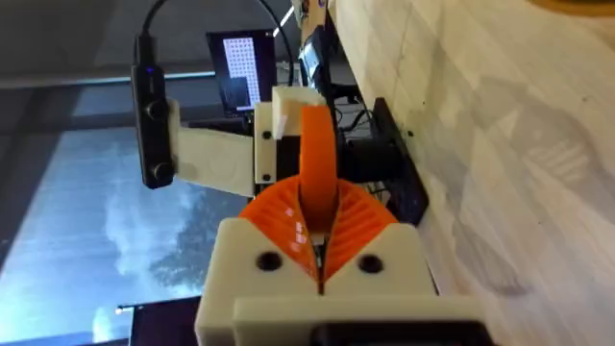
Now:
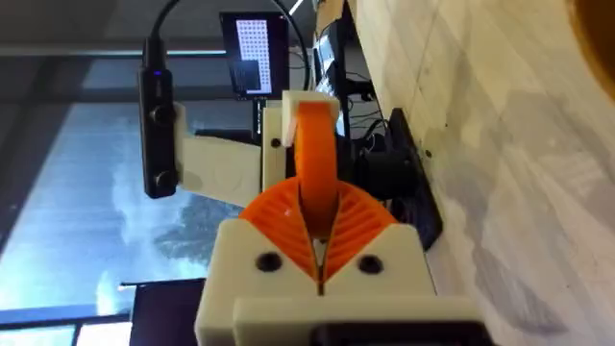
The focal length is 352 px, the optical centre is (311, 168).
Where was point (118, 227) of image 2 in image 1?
[113, 253]
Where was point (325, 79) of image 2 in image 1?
[311, 84]
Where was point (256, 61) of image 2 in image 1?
[244, 78]
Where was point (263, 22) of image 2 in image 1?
[249, 40]
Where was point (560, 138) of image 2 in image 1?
[519, 91]
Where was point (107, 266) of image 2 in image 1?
[103, 292]
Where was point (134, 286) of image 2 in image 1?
[131, 309]
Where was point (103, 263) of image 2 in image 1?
[99, 290]
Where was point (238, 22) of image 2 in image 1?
[225, 41]
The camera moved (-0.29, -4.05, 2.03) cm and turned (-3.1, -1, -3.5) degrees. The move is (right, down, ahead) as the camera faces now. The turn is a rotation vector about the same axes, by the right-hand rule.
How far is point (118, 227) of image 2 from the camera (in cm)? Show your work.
Same point in image 1: (113, 253)
Lens distortion: small
With the camera's turn undone = (113, 253) rotated by (3.1, 1, 3.5) degrees = (119, 221)
Disparity in y = 221 - 227 = -6 px, too small to triangulate
Estimated depth ≈ 211.1 cm
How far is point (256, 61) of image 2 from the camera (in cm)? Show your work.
Same point in image 1: (244, 78)
Lens distortion: small
With the camera's turn undone = (244, 78) rotated by (3.1, 1, 3.5) degrees = (256, 54)
Disparity in y = 54 - 61 = -7 px, too small to triangulate
Estimated depth ≈ 189.7 cm
